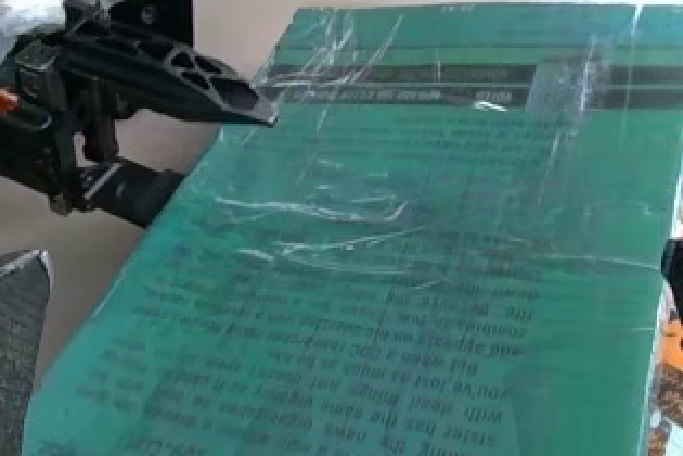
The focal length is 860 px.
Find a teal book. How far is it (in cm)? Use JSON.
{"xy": [334, 439], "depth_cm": 21.9}
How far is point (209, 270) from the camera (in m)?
0.277
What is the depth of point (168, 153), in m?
0.380
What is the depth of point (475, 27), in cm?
32.2
